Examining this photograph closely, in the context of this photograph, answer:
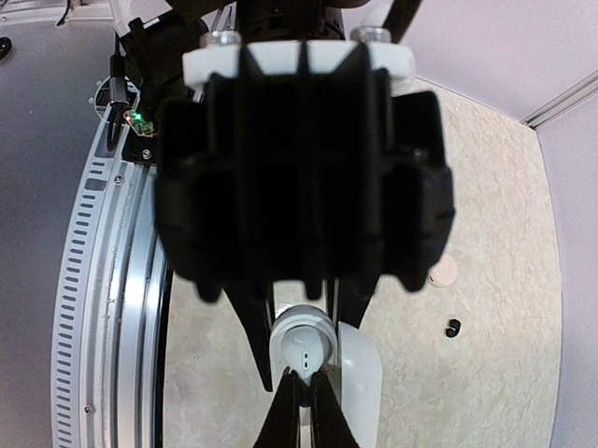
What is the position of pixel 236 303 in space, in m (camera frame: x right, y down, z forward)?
(-0.023, 0.030, 0.113)

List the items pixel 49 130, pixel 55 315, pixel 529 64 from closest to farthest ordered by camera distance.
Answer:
pixel 55 315
pixel 49 130
pixel 529 64

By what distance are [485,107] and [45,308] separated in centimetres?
80.1

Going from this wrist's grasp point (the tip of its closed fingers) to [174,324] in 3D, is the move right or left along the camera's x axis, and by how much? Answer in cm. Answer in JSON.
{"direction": "left", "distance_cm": 13.9}

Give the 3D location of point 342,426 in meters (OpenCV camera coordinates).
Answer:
(0.010, 0.047, 0.063)

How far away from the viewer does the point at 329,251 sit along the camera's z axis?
0.036 m

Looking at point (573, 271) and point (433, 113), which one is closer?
point (433, 113)

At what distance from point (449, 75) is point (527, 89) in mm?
200

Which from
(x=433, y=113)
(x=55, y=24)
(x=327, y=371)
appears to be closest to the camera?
(x=433, y=113)

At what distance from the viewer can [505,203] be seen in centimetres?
49.6

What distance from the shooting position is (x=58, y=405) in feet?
0.830

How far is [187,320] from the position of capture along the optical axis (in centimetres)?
32.5

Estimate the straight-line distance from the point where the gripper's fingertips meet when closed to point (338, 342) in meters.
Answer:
0.019

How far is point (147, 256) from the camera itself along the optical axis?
33.1 cm

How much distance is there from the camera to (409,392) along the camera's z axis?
1.201 ft

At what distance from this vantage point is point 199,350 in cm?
31.9

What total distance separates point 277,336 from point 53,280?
13.28 inches

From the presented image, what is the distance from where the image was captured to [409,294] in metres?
0.400

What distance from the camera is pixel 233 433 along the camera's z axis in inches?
11.89

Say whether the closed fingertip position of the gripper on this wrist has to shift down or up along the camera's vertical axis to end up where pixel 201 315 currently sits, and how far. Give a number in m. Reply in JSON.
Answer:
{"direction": "down", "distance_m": 0.050}

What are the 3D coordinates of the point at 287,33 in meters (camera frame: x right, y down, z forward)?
(-0.005, -0.076, 0.113)

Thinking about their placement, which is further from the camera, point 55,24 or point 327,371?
point 55,24

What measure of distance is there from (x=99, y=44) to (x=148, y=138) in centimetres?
22.7

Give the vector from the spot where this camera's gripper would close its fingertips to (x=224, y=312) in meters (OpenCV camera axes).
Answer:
(-0.085, 0.047, 0.244)

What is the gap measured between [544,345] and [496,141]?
409 millimetres

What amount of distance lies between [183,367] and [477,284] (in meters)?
0.426

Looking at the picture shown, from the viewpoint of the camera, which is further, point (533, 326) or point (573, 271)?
point (573, 271)
